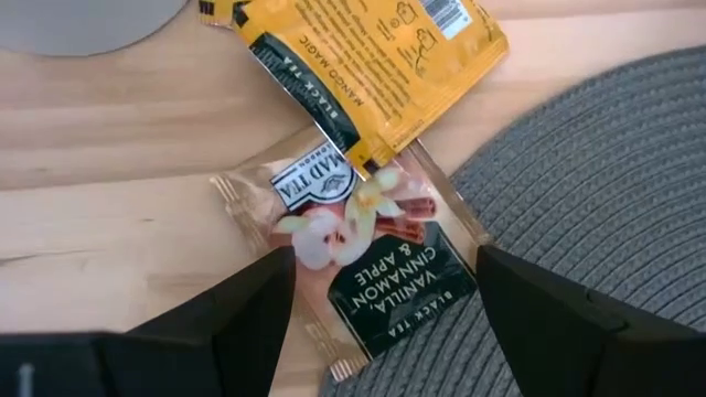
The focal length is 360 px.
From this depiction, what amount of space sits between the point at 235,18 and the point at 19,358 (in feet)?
0.344

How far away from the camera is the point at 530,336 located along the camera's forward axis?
0.264ft

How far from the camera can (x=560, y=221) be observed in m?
0.126

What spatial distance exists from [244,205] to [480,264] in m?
0.076

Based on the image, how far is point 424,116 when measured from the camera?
0.116 metres

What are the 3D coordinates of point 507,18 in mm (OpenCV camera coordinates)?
(56, -68, 131)

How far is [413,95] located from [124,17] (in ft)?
0.308

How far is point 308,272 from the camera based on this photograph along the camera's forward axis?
0.116 metres

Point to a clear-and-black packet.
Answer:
(364, 254)

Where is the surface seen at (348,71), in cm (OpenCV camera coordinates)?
(-0.2, -4.1, 11.2)

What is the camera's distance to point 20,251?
10.8cm

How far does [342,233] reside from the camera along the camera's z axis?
11.5 cm

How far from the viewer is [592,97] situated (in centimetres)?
13.1

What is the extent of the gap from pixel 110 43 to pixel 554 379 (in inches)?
6.03

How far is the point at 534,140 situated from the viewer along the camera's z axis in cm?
12.7
